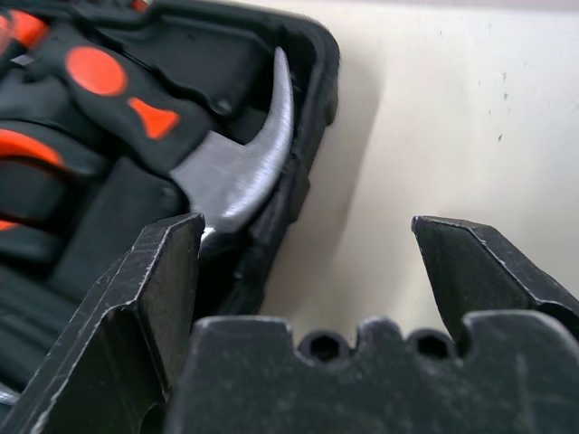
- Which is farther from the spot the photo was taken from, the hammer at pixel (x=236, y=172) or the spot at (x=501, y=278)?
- the hammer at pixel (x=236, y=172)
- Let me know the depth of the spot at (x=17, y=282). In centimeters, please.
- 12.2 centimeters
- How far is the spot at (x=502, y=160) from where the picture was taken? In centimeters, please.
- 12.5 centimeters
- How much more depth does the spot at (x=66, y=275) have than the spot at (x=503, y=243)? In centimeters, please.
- 5.0 centimeters
